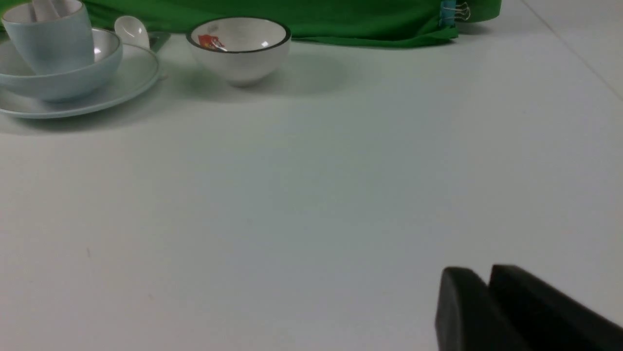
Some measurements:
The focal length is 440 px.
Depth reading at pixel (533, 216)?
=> around 13 in
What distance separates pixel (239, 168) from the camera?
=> around 14 in
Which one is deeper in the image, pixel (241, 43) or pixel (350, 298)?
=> pixel (241, 43)
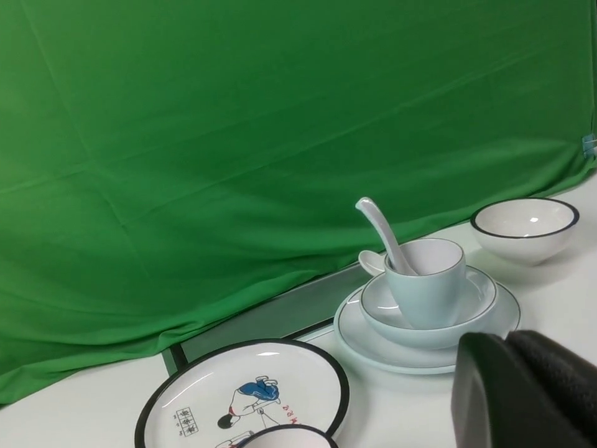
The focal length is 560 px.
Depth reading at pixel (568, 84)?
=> around 31 in
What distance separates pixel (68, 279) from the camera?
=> around 24 in
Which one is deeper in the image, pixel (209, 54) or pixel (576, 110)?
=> pixel (576, 110)
